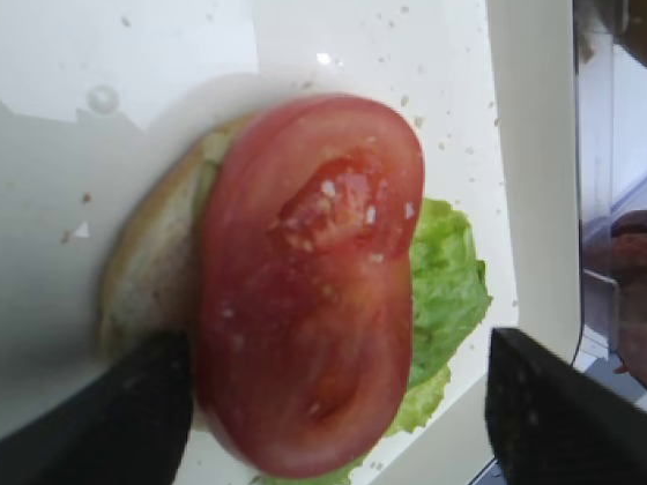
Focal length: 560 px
Give me the direct distance from the tomato slice at pixel (313, 283) to the ruffled bright-green lettuce leaf at pixel (445, 283). In centimeters, please. Just the number.
5.3

Depth-wise, the ruffled bright-green lettuce leaf or the tomato slice: which comes first?
tomato slice

The tomato slice, length end to end? In centimeters, please. Just the number.
8.9

